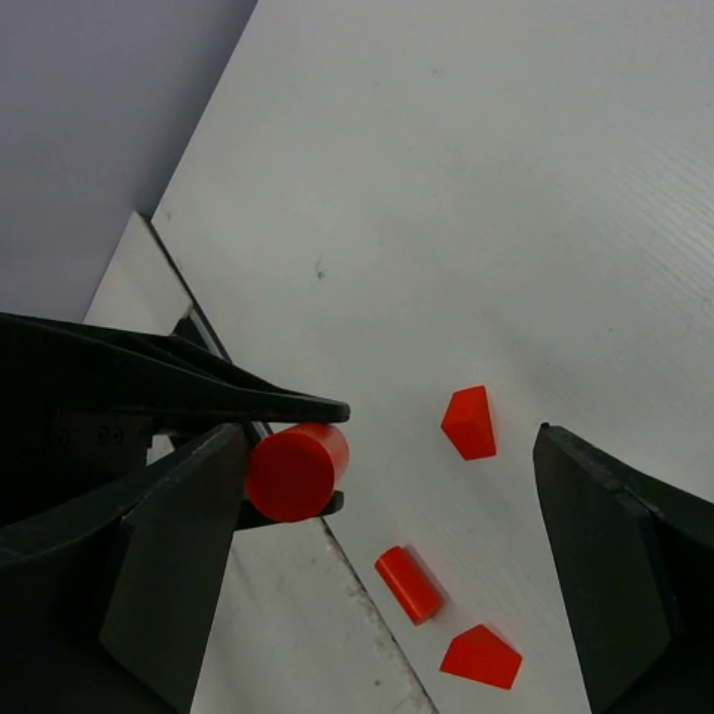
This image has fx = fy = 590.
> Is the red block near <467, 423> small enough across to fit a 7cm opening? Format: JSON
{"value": true}
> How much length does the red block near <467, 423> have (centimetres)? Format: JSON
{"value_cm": 4.7}
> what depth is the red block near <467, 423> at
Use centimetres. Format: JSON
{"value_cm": 37.9}
